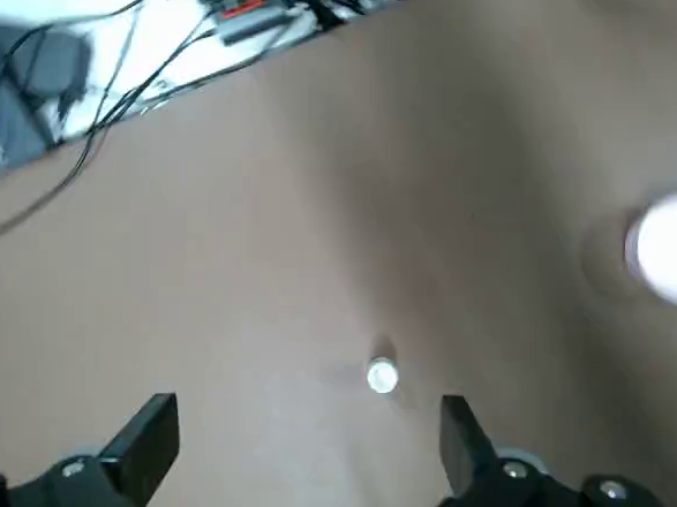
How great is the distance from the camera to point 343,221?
575mm

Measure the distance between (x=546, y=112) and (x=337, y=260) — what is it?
0.333m

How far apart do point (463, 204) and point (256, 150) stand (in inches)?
10.85

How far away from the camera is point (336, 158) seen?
580 mm

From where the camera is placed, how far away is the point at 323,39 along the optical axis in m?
0.590

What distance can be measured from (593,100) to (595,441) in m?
0.436

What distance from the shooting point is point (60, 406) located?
56.6cm

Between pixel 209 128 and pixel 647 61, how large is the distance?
579 millimetres

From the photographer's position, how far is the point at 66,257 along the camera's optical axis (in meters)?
0.577

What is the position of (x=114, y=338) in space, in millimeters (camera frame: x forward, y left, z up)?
(570, 288, -109)

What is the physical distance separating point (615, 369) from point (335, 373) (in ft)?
1.158

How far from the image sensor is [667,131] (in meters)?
0.576

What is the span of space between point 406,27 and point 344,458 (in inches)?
22.17

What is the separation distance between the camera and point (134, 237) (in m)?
0.578

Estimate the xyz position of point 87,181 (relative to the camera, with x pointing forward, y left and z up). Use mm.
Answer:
(583, 330, 95)

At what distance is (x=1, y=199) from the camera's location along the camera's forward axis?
58.3 cm

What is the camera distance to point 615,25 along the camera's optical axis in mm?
585

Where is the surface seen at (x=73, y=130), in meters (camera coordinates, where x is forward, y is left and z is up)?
(0.586, 0.351, 0.162)
